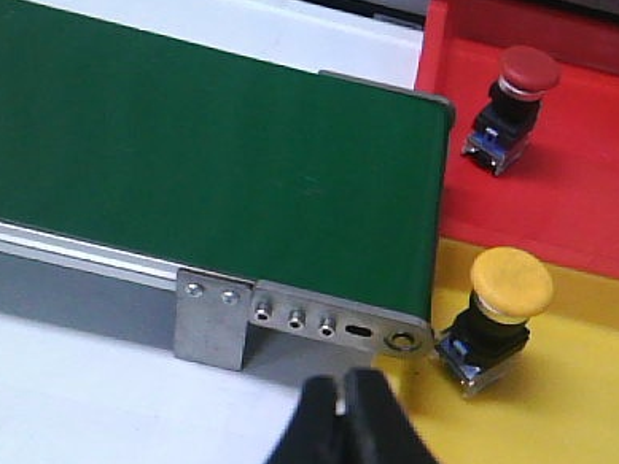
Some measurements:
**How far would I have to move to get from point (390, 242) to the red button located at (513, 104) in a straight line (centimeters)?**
15.5 centimeters.

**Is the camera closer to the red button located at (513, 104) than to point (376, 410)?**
No.

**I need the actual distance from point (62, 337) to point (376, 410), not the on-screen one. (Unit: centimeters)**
31.4 centimeters.

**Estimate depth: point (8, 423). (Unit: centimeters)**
35.3 centimeters.

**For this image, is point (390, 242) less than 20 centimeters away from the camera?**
No.

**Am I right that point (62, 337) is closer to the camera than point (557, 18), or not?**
Yes.

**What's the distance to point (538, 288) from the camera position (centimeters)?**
34.5 centimeters.

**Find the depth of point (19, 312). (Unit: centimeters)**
39.0 centimeters.

